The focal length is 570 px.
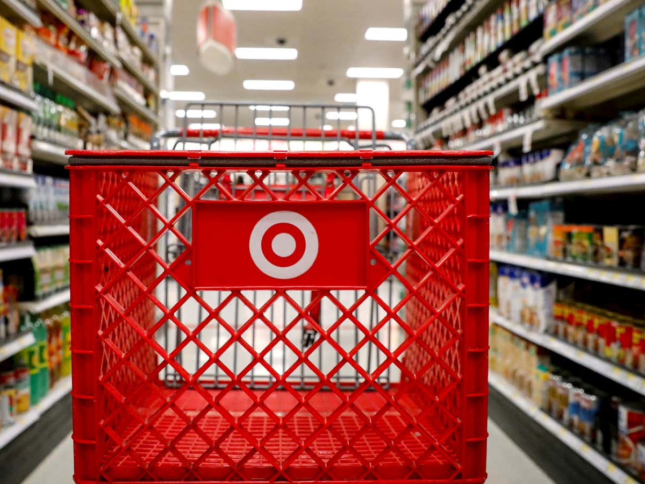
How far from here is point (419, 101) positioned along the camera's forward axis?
5569 millimetres

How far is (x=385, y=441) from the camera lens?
3.71 ft

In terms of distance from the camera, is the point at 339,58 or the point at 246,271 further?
the point at 339,58

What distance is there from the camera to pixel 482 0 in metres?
3.77

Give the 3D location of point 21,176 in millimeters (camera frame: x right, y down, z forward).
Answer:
(-1370, -300, 2487)

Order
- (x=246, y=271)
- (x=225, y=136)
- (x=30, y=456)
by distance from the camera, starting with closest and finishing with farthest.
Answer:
1. (x=246, y=271)
2. (x=225, y=136)
3. (x=30, y=456)

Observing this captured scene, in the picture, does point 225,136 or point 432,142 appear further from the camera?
point 432,142

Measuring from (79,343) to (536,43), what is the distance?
288 centimetres

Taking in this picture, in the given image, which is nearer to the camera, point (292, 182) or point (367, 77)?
point (292, 182)

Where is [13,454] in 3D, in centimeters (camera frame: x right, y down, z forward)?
(-130, 89, 229)

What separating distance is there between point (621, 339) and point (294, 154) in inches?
70.2

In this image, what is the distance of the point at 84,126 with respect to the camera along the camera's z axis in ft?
12.1

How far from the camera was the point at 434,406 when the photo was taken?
121 cm

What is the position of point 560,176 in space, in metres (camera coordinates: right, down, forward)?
(1.15, -0.32, 2.82)

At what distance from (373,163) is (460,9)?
353 cm

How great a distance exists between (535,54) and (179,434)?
281cm

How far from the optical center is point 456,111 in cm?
428

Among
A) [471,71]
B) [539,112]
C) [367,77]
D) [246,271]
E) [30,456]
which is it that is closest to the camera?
[246,271]

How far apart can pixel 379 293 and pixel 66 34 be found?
5.00 m

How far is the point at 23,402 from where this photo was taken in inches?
99.4

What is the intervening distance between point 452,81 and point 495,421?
2.64m

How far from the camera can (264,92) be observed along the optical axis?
1397 cm

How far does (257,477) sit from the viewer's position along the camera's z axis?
116 cm
